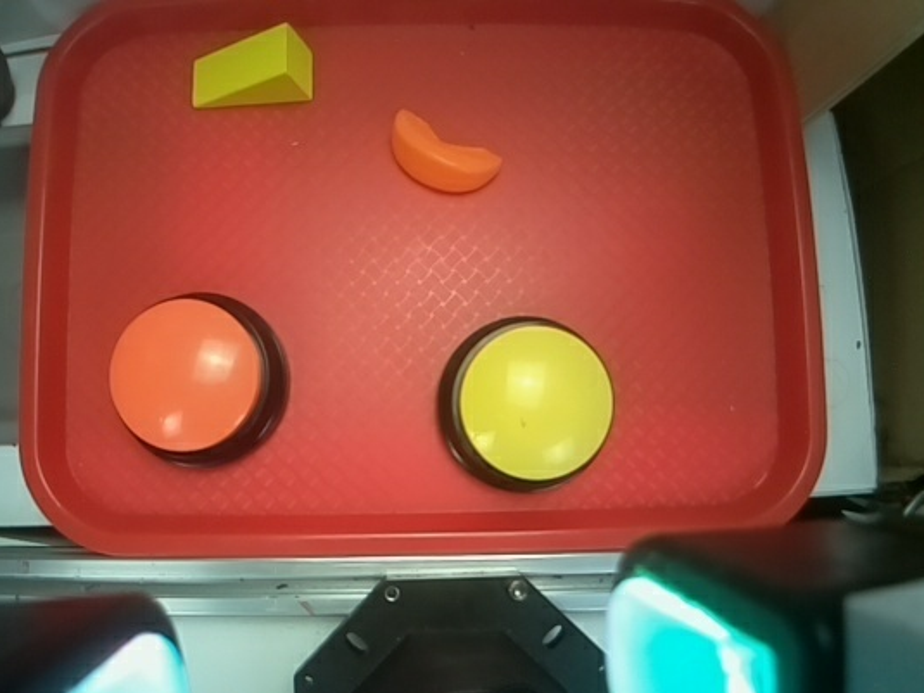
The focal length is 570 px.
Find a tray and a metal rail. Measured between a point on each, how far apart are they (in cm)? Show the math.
Tray: pixel (691, 260), depth ≈ 29.9 cm
Metal rail: pixel (398, 571), depth ≈ 27.6 cm
Difference in the image plane ≈ 22.3 cm
Depth difference = 29.9 - 27.6 = 2.3 cm
Total distance = sqrt(difference in the image plane^2 + depth difference^2) = sqrt(22.3^2 + 2.3^2) = 22.4 cm
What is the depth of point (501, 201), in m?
0.298
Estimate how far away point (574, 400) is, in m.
0.256
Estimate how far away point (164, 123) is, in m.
0.297
